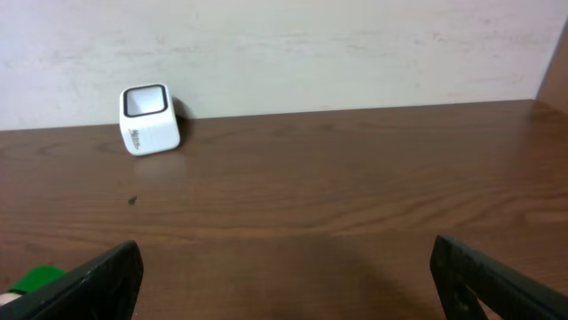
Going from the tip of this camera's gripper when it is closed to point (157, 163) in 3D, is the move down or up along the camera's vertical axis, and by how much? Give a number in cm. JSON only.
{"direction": "up", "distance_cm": 2.8}

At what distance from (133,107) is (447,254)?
1.660ft

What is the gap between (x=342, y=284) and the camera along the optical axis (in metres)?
0.267

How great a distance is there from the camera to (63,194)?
409 millimetres

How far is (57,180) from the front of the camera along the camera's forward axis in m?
0.439

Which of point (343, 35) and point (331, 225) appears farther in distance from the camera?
point (343, 35)

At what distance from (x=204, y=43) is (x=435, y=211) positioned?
17.95 inches

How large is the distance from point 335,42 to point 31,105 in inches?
24.16

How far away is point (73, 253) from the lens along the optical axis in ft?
1.030

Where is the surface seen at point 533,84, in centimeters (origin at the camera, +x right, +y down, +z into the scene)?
(50.6, -15.0, 57.1)

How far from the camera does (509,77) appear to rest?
0.563 metres

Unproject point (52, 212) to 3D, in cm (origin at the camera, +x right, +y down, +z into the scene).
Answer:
(-30.0, 7.1, 37.4)

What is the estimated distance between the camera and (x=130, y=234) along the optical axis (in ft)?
1.103

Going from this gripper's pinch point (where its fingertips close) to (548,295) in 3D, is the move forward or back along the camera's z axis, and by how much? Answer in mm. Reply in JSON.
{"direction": "back", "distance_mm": 36}

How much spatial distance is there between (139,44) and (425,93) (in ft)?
1.823

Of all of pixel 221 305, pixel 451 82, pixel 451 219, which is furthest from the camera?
pixel 451 82

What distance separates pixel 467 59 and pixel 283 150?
396mm

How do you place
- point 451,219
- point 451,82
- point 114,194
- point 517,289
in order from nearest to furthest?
point 517,289 < point 451,219 < point 114,194 < point 451,82

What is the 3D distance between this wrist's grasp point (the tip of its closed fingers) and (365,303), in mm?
195

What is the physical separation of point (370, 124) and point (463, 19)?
242mm

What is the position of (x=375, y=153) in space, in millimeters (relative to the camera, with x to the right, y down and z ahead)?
(151, -9, 461)

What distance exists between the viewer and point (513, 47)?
20.95 inches

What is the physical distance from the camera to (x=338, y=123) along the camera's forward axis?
0.559 meters

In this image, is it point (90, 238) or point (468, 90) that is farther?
point (468, 90)

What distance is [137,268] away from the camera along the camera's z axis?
9.3 centimetres

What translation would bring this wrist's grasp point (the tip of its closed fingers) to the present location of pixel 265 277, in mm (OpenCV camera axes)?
(-15, 80, 183)

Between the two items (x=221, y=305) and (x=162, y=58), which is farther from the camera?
(x=162, y=58)
